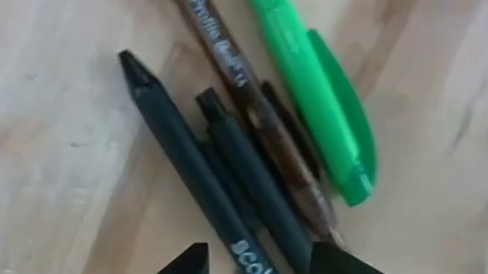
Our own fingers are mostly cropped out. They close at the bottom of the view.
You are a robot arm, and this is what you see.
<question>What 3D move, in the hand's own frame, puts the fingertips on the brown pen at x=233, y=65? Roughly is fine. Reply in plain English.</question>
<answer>Move the gripper 0 in to the left, 2 in up and 1 in forward.</answer>
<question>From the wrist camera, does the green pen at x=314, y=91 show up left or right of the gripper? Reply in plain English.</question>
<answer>For the green pen at x=314, y=91, it's right.</answer>
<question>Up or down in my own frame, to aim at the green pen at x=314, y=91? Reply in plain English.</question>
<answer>Shift up, then it points at the green pen at x=314, y=91.</answer>
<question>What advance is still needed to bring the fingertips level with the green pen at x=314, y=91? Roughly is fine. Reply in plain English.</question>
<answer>1 in ahead.</answer>
